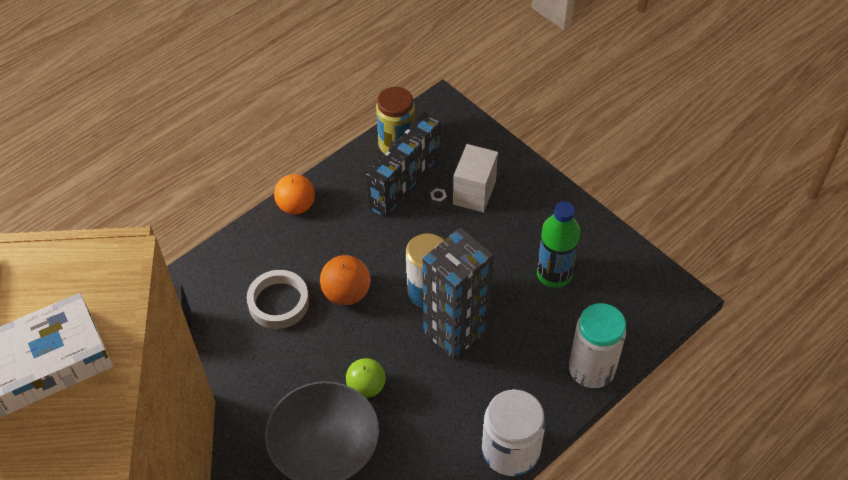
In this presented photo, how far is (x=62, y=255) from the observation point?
130.5 centimetres

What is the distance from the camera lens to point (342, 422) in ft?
5.409

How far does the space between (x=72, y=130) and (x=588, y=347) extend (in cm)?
211.5

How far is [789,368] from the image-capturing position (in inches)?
107.80

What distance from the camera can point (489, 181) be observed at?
1.850 m

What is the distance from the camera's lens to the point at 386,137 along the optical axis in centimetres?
190.8

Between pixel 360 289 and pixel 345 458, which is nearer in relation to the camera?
pixel 345 458

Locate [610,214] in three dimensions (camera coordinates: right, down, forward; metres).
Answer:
(0.317, -0.043, 1.874)

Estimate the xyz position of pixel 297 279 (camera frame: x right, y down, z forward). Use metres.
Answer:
(-0.204, 0.064, 1.775)

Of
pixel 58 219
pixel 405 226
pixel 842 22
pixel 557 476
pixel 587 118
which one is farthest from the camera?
pixel 842 22

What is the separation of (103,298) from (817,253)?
219.1cm

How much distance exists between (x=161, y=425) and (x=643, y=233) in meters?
1.922

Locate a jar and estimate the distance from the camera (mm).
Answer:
(393, 115), 1860 mm

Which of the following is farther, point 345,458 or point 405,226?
point 405,226

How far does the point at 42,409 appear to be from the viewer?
3.898 feet

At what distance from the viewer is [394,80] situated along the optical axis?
331.9cm

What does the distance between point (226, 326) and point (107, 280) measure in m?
0.481

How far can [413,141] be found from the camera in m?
1.849
